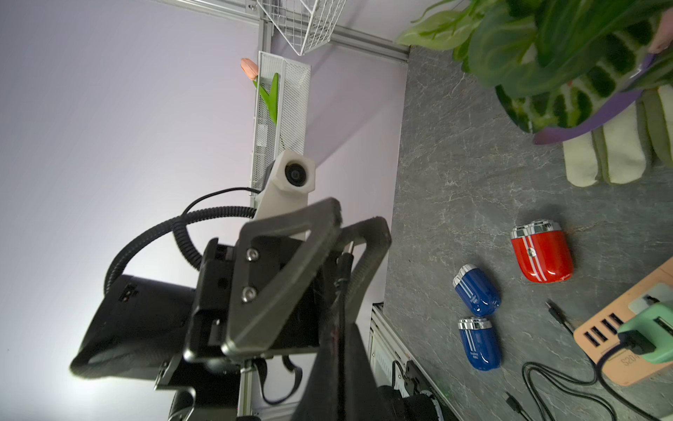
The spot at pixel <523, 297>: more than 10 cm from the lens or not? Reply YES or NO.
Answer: YES
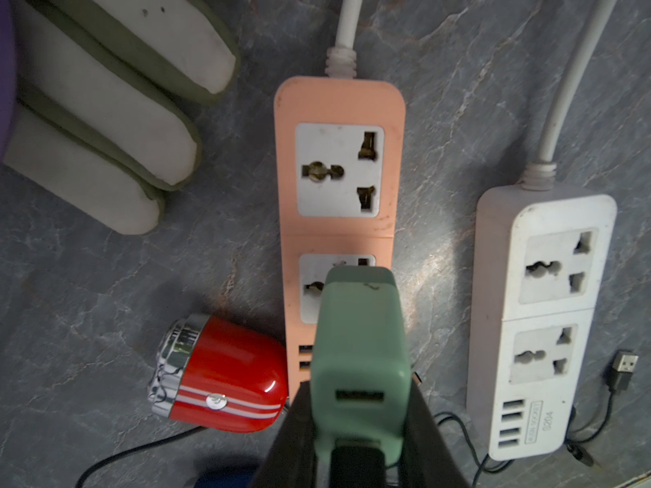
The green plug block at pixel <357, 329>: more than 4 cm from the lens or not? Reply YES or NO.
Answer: YES
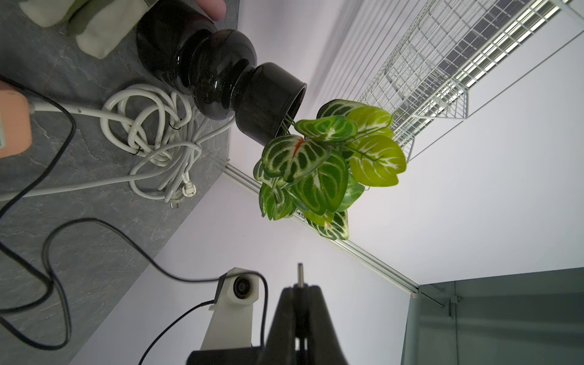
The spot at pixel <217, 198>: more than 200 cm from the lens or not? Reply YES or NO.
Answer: NO
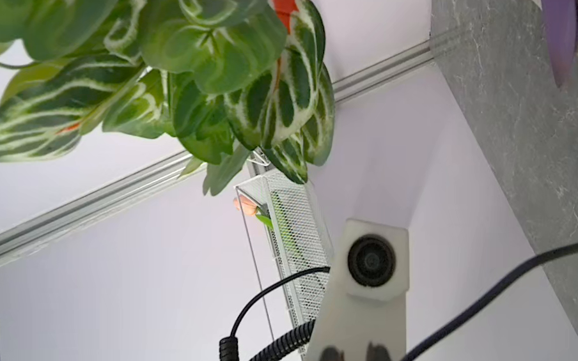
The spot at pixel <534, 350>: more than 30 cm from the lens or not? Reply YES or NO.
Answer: YES
